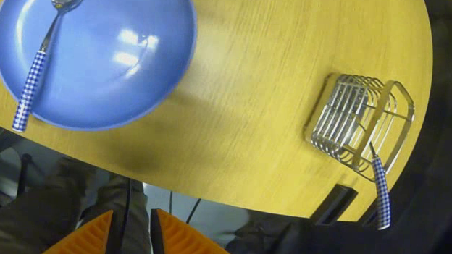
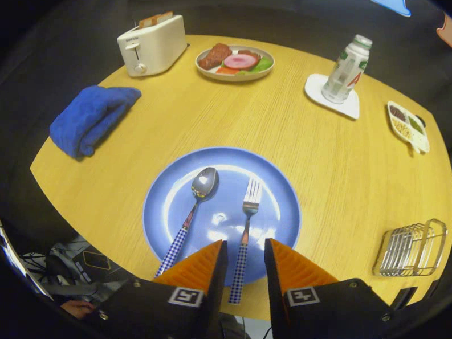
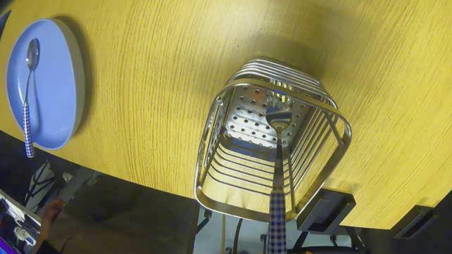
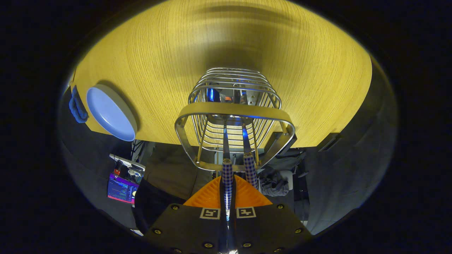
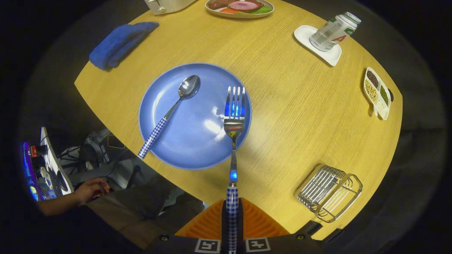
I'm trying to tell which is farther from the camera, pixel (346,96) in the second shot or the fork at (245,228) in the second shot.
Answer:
Pixel (346,96) in the second shot
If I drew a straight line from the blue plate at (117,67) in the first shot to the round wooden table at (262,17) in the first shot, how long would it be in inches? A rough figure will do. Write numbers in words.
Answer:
Six inches
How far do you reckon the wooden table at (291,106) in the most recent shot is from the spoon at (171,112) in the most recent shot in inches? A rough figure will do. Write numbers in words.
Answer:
Nine inches
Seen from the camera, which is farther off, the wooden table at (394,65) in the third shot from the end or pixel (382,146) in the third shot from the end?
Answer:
Pixel (382,146) in the third shot from the end
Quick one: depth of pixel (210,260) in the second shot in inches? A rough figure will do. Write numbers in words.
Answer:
Four inches
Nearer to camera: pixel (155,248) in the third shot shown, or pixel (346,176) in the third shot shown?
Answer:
Pixel (346,176) in the third shot shown
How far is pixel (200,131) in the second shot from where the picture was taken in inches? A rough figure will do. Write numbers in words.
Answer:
Twelve inches
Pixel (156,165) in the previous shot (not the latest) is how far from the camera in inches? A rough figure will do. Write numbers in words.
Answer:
Sixteen inches
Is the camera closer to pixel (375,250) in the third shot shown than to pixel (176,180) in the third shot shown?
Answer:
No
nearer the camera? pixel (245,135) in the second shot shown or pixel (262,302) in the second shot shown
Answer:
Pixel (262,302) in the second shot shown
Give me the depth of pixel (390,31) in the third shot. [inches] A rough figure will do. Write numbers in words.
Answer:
Six inches
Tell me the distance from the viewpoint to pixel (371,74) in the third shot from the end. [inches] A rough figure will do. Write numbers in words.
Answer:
Seven inches
